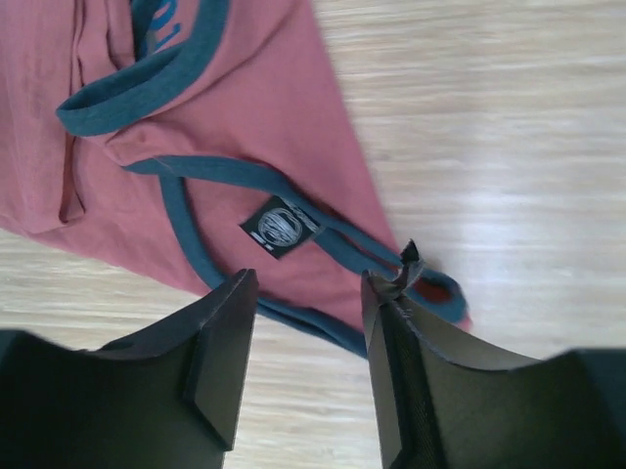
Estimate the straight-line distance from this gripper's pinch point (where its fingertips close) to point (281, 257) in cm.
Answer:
11.3

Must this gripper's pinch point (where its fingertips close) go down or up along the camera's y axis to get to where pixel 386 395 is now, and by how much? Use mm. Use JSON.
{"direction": "down", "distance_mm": 25}

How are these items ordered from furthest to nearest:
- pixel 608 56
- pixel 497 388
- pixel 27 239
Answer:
pixel 27 239 → pixel 608 56 → pixel 497 388

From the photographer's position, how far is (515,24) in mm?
218

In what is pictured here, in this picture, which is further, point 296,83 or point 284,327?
point 284,327

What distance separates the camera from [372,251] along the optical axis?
0.820ft

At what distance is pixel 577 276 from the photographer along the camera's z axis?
23.4cm

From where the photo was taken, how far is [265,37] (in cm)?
24.2

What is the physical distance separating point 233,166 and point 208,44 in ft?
0.25

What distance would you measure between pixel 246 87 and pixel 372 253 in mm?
136

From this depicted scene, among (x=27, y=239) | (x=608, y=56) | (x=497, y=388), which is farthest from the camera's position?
(x=27, y=239)

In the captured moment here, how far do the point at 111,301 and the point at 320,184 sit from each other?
185mm

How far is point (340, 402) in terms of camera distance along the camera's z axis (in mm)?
273

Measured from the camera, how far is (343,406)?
27.3 centimetres

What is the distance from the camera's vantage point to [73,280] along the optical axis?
0.963 ft

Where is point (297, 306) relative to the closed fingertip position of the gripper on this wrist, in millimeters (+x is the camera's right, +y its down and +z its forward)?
(-9, 32, 117)

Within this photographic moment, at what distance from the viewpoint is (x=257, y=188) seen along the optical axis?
9.68 inches

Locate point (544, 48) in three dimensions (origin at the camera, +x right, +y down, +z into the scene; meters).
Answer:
(0.132, -0.107, 0.218)

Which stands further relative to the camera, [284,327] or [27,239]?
[27,239]

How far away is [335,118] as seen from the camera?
0.797ft

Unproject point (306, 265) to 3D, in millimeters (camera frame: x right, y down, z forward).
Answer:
(-5, 21, 261)

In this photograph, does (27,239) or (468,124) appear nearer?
(468,124)

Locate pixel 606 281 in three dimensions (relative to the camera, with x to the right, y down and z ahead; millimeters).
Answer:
(179, 29, 232)

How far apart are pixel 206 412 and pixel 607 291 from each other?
0.25 meters

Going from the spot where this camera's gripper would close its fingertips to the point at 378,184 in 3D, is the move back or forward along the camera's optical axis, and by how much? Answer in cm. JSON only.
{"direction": "forward", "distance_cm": 9.6}

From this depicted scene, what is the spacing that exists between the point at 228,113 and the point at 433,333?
21.4cm

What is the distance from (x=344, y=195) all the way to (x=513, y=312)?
0.13m
